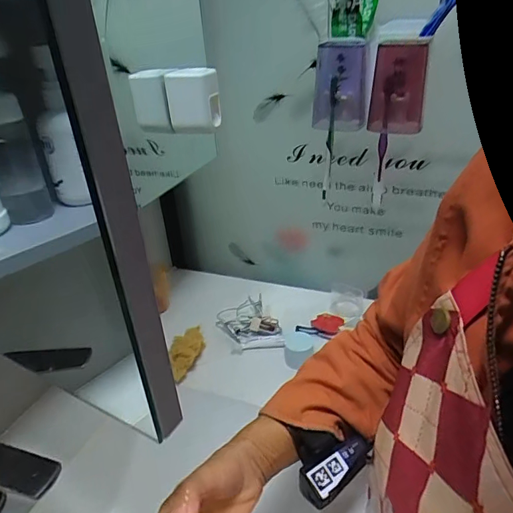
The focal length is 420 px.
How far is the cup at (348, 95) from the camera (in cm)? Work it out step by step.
Edges: (340, 38), (338, 131)
Real size ≈ 12.2 cm
Apparent size = √((340 - 338)² + (131 - 38)²) = 93 px
Depth = focal length × real size / apparent size = 420 × 12.2 / 93 = 55.1 cm
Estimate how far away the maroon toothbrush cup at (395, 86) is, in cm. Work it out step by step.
Edges: (403, 39), (393, 134)
Real size ≈ 12.2 cm
Apparent size = √((403 - 393)² + (134 - 39)²) = 96 px
Depth = focal length × real size / apparent size = 420 × 12.2 / 96 = 53.4 cm
